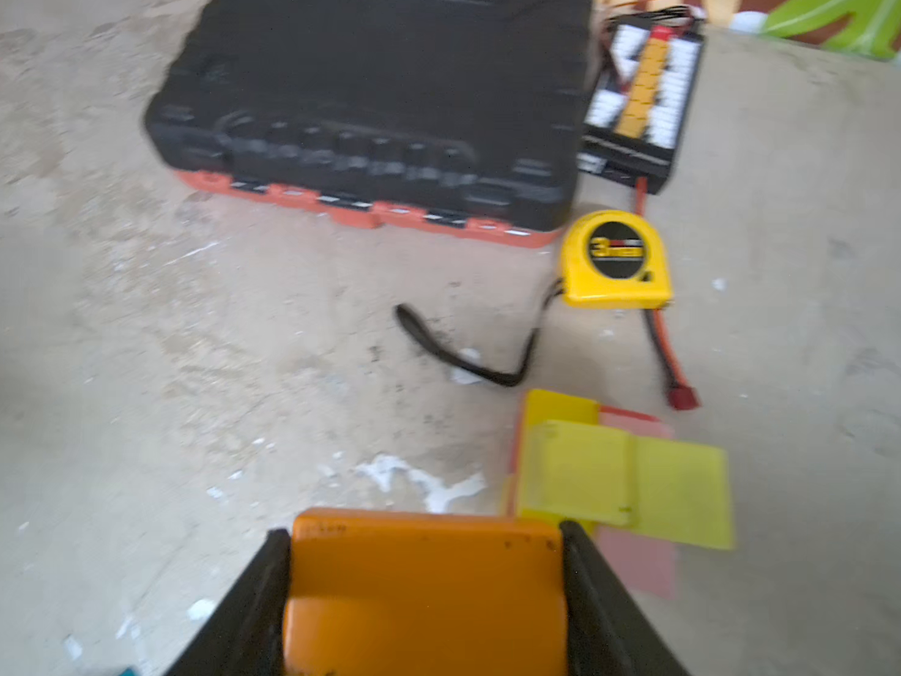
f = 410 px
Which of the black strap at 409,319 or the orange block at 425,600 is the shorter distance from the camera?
orange block
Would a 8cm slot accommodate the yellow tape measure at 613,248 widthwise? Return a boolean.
True
